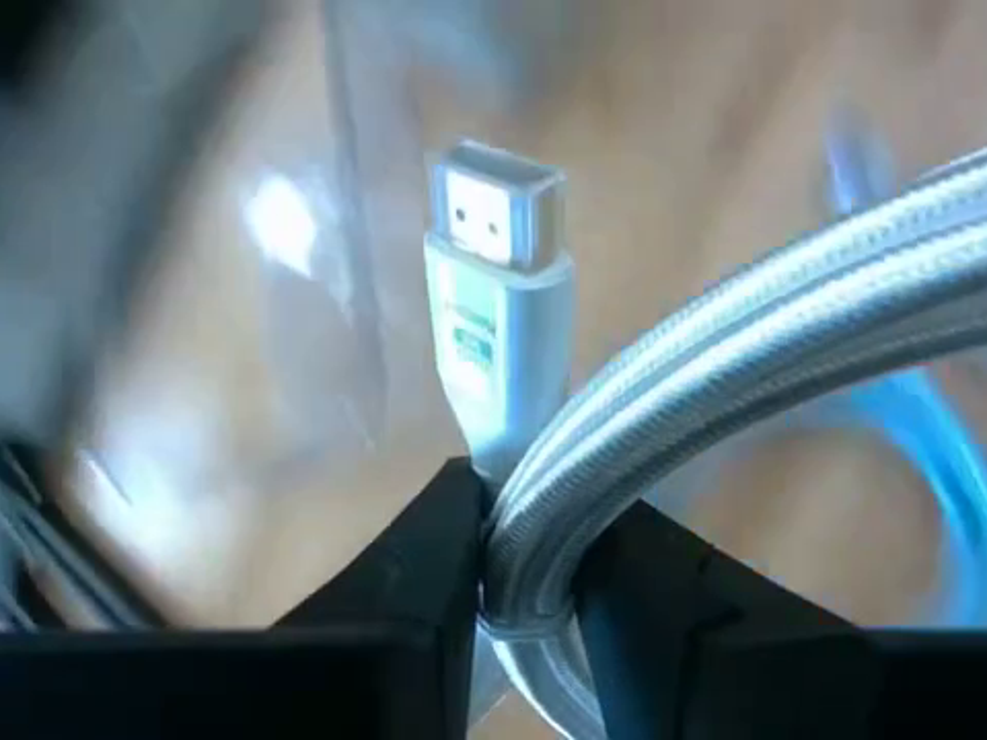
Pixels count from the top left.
my fingertips and the light blue coil at 951,484, less than 4.6 inches apart? True or false?

False

